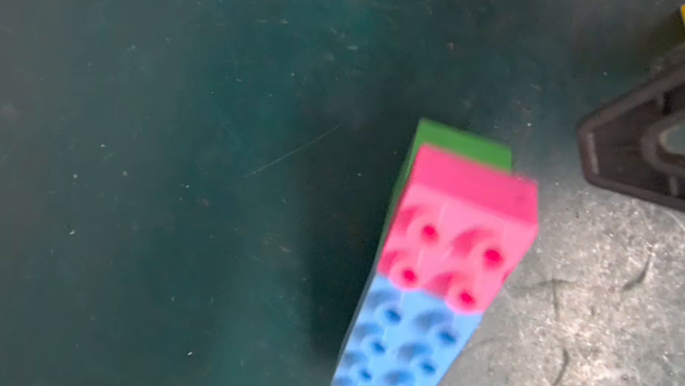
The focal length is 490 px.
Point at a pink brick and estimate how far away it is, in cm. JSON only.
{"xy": [461, 235], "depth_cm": 13.1}
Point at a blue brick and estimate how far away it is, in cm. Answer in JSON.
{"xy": [407, 339], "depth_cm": 15.0}
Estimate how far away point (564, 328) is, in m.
0.184
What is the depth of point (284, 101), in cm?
19.4
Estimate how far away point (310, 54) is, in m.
0.191
